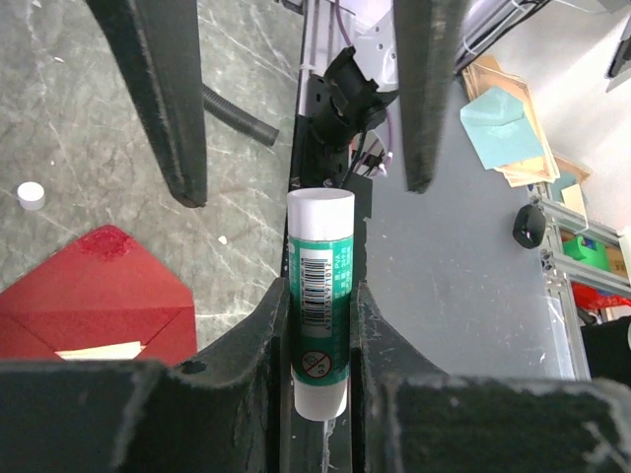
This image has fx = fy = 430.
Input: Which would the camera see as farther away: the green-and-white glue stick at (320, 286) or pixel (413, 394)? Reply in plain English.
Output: The green-and-white glue stick at (320, 286) is deeper.
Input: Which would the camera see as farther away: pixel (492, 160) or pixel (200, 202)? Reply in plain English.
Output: Pixel (492, 160) is deeper.
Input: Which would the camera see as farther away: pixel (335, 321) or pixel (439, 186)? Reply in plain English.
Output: Pixel (439, 186) is deeper.
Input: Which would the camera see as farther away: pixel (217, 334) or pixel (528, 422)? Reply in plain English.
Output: Pixel (217, 334) is deeper.
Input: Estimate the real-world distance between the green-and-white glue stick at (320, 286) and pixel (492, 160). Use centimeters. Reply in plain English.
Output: Approximately 77.8 cm.
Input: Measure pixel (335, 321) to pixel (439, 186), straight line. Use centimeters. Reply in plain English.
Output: I get 64.1 cm.
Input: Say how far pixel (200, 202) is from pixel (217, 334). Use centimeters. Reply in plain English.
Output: That's roughly 36.3 cm.
